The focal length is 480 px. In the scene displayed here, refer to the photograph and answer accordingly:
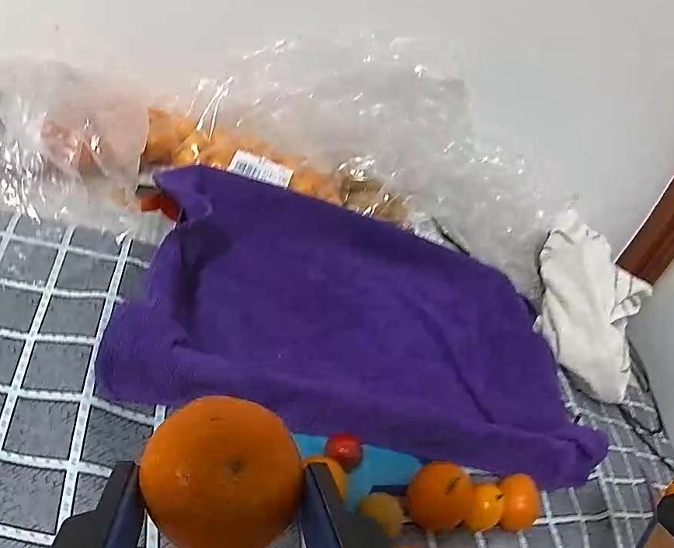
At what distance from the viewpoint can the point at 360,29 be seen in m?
0.468

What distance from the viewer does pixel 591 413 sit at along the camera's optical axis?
451 mm

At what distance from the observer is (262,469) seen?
0.099 meters

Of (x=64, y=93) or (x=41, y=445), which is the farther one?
(x=64, y=93)

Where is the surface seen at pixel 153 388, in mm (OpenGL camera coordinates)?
(-95, -59, -232)

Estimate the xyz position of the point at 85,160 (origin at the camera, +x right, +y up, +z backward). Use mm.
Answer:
(-183, 92, -319)

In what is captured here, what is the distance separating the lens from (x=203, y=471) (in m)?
0.093

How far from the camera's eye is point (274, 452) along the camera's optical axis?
0.103 m

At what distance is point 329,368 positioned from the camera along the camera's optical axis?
31.8 cm

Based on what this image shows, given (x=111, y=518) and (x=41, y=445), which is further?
(x=41, y=445)

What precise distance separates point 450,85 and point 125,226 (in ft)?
1.285

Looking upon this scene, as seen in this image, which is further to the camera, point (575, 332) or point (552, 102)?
point (552, 102)

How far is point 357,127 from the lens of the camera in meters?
0.494

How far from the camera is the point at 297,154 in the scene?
47.7 cm

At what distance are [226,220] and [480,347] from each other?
246 mm

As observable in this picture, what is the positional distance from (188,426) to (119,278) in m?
0.223

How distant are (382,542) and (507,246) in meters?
0.536

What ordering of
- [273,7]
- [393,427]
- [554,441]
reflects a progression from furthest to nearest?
[273,7], [554,441], [393,427]

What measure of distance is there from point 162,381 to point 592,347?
426 millimetres

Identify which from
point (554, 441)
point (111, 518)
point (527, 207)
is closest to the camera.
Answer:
point (111, 518)

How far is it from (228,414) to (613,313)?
514mm

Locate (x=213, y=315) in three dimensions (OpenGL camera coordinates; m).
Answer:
(-0.080, -0.027, -0.306)

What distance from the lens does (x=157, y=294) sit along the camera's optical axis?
0.837ft
